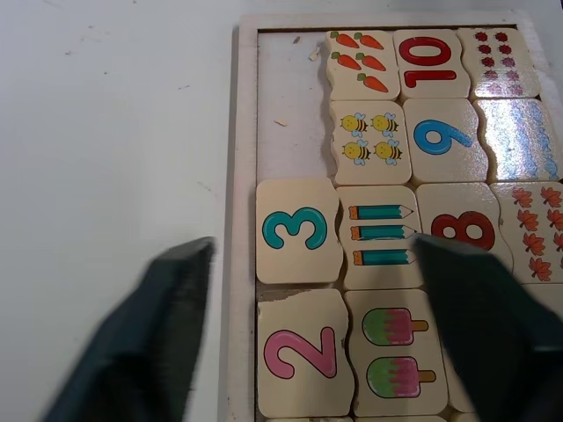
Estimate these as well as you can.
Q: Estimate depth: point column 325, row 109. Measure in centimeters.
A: 13.4 cm
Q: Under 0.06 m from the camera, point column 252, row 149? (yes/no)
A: No
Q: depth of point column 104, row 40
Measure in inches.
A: 5.9 in
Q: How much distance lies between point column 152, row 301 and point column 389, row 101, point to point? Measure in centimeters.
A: 11.1 cm
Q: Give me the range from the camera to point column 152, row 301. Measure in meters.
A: 0.067 m
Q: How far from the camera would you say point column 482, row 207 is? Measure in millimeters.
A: 118 mm
